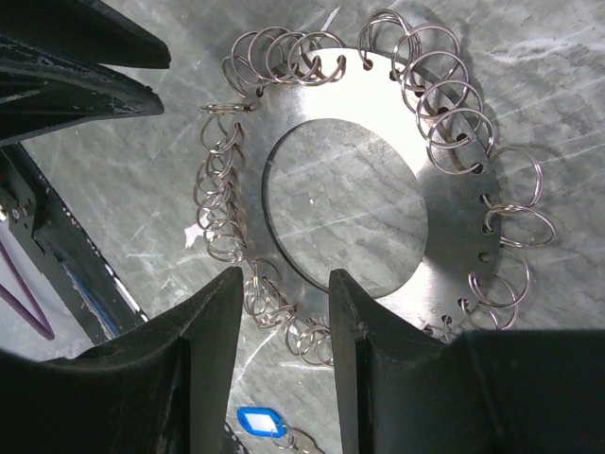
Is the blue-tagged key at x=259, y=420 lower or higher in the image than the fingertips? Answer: The blue-tagged key at x=259, y=420 is lower in the image.
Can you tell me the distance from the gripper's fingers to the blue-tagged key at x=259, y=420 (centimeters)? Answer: That's about 18.1 centimetres.
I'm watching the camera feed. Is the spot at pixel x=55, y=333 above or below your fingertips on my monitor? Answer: The spot at pixel x=55, y=333 appears below the fingertips in the picture.
